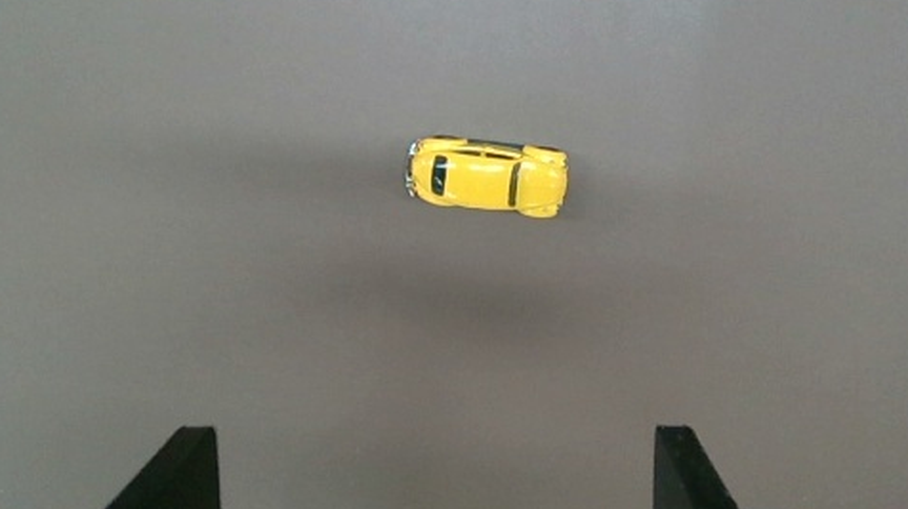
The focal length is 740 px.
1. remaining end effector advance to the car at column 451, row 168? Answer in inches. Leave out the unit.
13
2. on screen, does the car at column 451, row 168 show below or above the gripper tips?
above
